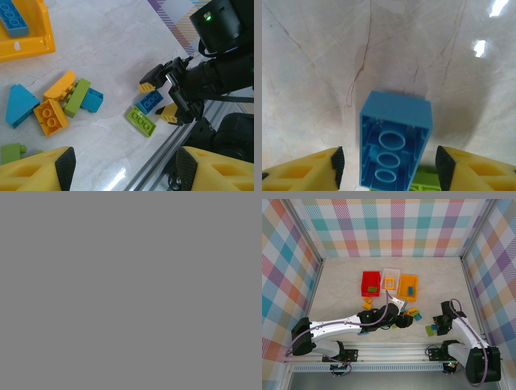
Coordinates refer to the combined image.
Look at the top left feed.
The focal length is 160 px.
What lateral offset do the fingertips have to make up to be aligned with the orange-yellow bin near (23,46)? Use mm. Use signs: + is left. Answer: +156
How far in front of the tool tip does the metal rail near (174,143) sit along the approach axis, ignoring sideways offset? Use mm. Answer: 198
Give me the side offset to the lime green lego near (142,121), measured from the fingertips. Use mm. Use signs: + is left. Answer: -35
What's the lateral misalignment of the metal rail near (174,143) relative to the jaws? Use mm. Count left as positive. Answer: -112
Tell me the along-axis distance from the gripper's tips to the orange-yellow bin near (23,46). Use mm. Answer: 180
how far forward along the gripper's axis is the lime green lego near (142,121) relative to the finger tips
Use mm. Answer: 198
